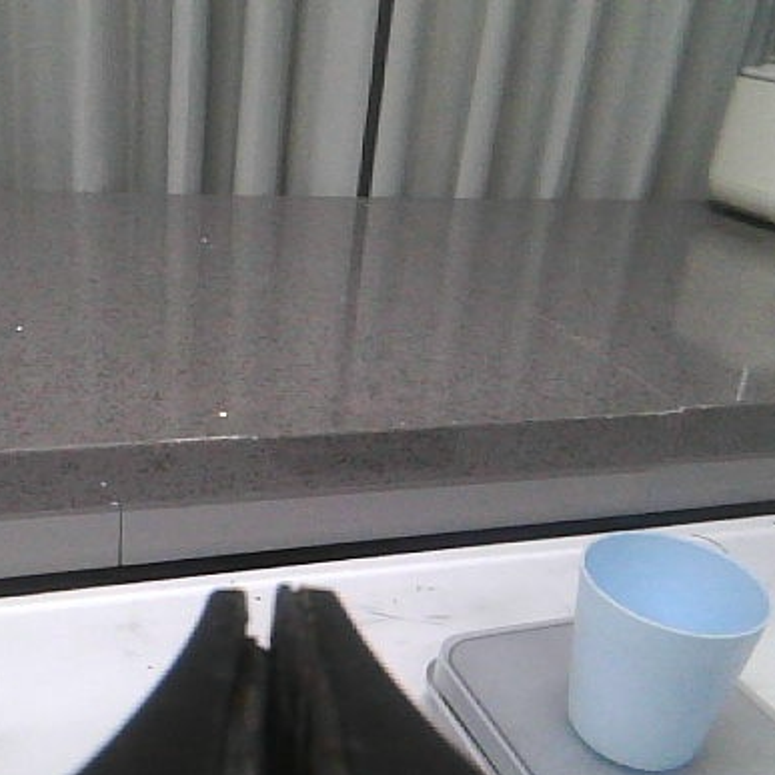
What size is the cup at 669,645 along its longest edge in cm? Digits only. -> 10.3
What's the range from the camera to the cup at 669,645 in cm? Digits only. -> 38.6
